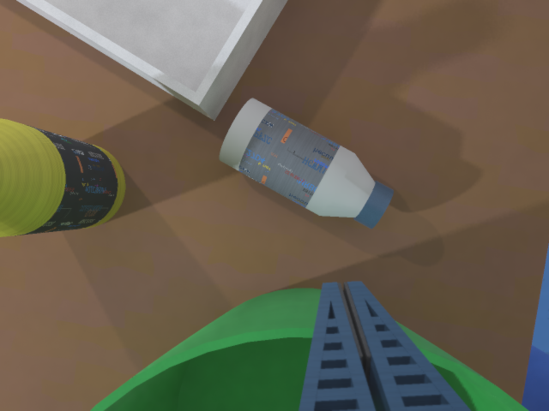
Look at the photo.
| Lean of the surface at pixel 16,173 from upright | 32 deg |
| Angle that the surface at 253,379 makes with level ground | 0 deg |
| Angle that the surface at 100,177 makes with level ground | 90 deg |
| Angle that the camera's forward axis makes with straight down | 3 deg |
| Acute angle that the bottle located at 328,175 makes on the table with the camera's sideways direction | 29 deg |
